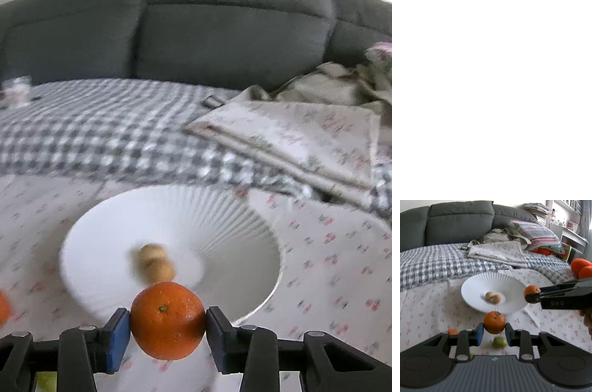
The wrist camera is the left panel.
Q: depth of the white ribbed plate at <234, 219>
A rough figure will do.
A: Roughly 348mm.
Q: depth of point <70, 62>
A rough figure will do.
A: Roughly 936mm.
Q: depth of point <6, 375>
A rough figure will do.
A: Roughly 53mm.
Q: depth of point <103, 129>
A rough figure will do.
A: Roughly 507mm.
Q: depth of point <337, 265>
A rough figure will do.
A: Roughly 314mm.
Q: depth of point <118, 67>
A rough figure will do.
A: Roughly 932mm.
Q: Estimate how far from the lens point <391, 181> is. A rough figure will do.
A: Roughly 427mm.
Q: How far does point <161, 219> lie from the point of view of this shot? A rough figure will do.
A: Roughly 360mm.
